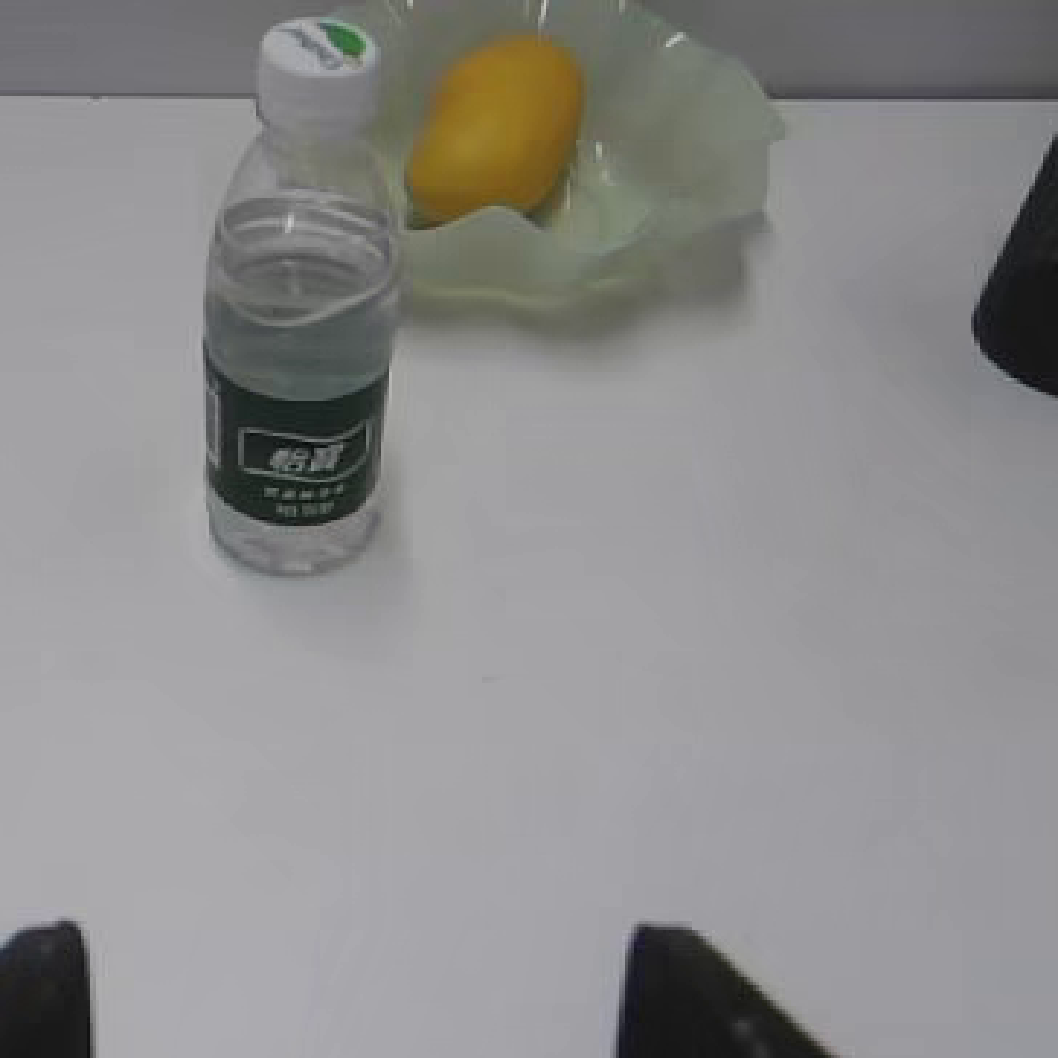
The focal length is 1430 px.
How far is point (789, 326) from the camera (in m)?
0.583
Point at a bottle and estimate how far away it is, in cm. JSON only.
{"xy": [303, 248], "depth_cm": 39.3}
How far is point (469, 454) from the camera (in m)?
0.520
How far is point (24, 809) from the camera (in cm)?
40.6
